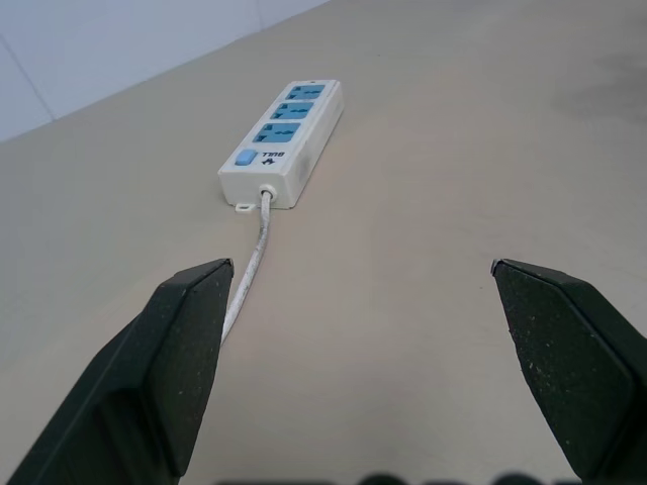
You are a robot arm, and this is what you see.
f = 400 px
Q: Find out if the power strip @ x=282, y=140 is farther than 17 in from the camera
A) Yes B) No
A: B) No
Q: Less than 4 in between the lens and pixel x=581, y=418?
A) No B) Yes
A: B) Yes
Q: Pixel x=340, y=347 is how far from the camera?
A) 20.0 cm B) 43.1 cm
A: A) 20.0 cm
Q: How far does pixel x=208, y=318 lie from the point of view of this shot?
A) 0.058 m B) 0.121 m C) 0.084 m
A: C) 0.084 m
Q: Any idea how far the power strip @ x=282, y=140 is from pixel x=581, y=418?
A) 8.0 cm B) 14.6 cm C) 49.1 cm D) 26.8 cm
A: D) 26.8 cm
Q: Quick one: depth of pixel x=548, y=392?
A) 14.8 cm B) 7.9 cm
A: B) 7.9 cm
